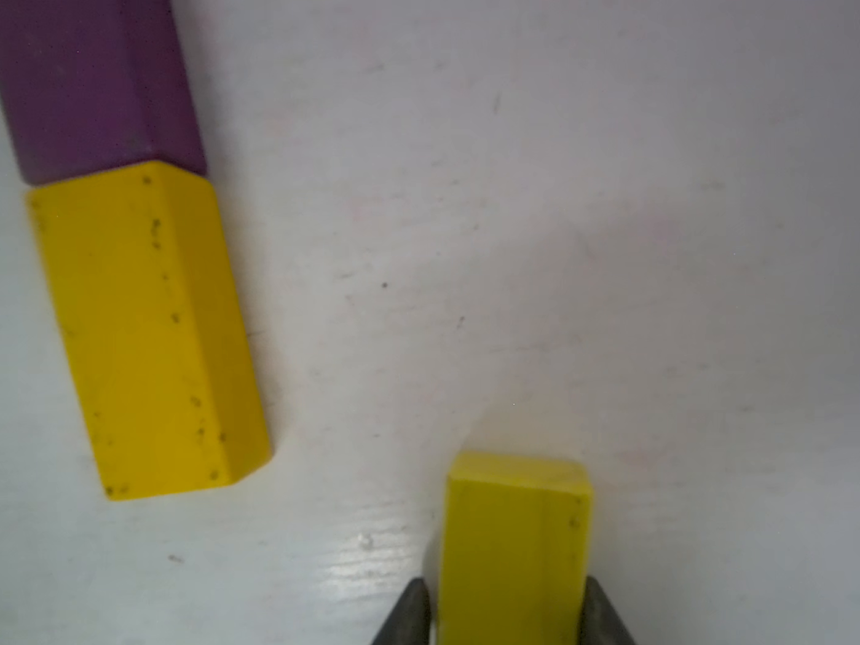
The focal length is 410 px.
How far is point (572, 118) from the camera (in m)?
0.075
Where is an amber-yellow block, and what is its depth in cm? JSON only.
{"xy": [127, 226], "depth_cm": 6.9}
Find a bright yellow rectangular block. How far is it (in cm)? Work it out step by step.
Location: (516, 503)
Opposite edges: (439, 593), (580, 605)
Size in pixels = √((580 - 439)² + (605 - 593)²) = 142 px
Actual size ≈ 2.6 cm
Distance from the camera = focal length × actual size / size in pixels = 410 × 2.6 / 142 = 7.5 cm
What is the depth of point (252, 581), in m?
0.090
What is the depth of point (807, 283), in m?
0.078
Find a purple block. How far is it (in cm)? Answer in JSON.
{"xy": [86, 59], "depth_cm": 6.6}
